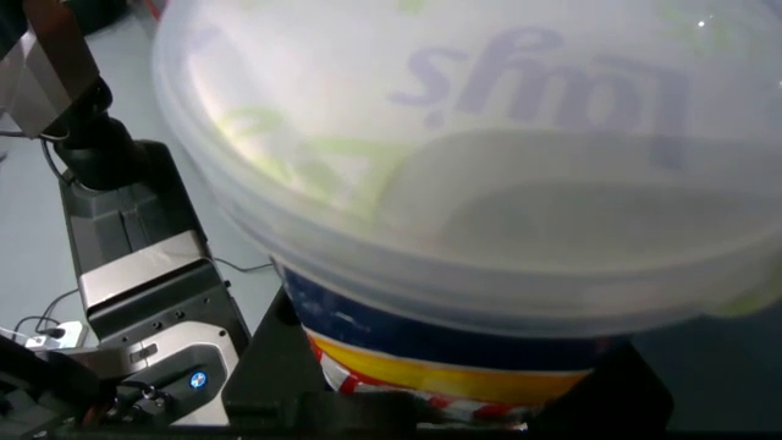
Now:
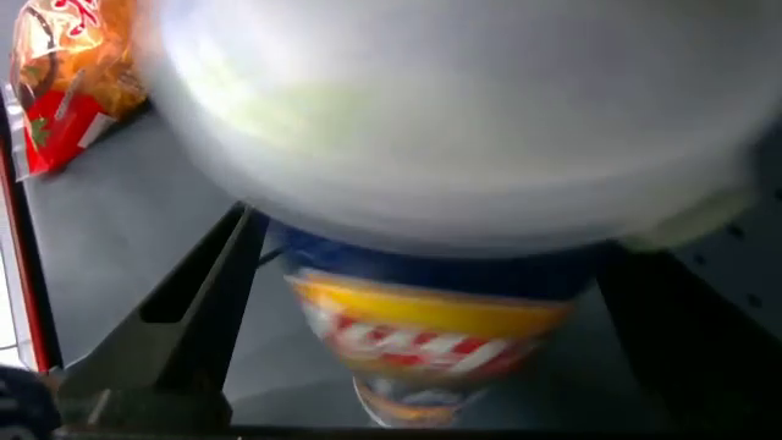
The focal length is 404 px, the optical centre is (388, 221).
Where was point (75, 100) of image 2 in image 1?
out of view
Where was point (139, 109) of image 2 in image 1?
out of view
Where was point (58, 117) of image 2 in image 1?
out of view
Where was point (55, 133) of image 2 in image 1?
out of view
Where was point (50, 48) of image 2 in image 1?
out of view
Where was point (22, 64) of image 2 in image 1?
out of view
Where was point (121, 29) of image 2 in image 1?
out of view
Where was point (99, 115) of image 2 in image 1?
out of view
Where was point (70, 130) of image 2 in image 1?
out of view
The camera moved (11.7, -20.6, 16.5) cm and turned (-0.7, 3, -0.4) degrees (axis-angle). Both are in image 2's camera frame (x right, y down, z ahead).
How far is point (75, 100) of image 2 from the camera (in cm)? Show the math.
In image 1: out of view, so can't triangulate
Depth ≈ 30.1 cm
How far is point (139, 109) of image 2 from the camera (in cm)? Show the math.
In image 1: out of view, so can't triangulate
Depth ≈ 34.3 cm
